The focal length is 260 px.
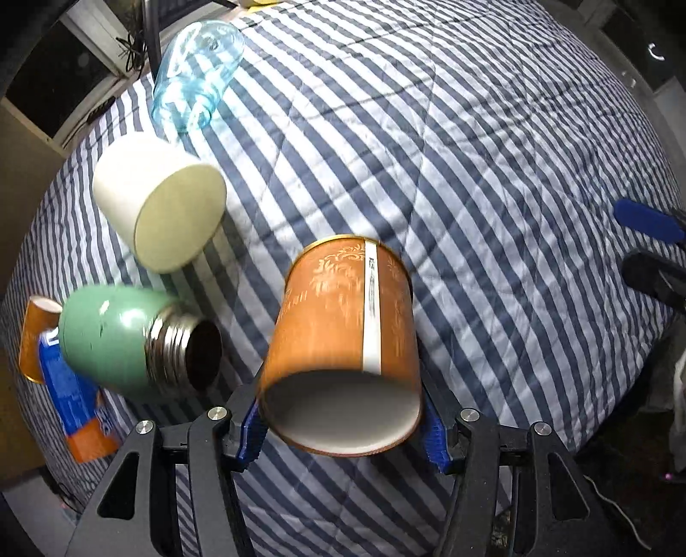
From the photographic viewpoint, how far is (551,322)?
158mm

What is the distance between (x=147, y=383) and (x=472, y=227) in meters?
0.23

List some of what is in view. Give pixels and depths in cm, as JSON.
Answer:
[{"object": "striped bed", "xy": [492, 171], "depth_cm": 16.6}, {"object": "orange cup", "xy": [343, 338], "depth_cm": 7.8}, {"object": "green flask", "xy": [124, 342], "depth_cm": 10.5}, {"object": "white cup", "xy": [158, 205], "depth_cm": 11.0}]

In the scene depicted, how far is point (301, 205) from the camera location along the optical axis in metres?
0.17

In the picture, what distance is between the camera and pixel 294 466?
0.16 metres

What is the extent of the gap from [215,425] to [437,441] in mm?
72

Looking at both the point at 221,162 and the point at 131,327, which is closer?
the point at 131,327

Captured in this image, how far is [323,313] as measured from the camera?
8.8cm

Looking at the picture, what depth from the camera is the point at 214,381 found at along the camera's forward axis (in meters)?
0.15

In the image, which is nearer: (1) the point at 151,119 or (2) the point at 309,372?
(2) the point at 309,372

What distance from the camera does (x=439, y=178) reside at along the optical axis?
0.17 meters

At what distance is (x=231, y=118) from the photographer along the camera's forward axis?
0.18m

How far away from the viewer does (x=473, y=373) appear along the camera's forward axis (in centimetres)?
16.2

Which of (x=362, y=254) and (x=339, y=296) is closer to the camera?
(x=339, y=296)

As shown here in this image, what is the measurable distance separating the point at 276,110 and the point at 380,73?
99 millimetres

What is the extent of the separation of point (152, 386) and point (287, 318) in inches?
3.81

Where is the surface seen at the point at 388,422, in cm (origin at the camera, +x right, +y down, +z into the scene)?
(1.6, 4.5, 8.2)

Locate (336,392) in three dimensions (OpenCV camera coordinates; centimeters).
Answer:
(-0.2, 3.3, 8.2)
